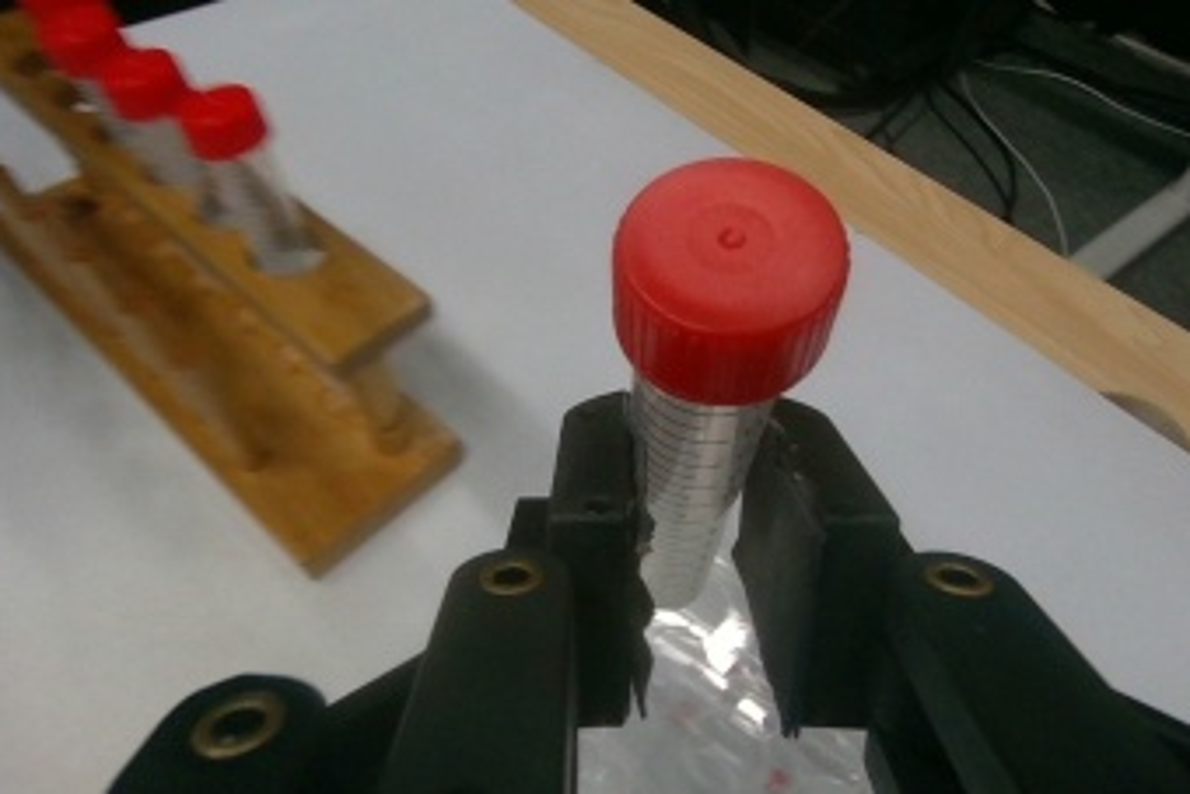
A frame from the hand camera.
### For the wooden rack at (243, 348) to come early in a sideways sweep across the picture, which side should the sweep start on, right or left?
left

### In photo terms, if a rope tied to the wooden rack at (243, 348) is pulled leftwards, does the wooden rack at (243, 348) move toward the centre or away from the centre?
away from the centre

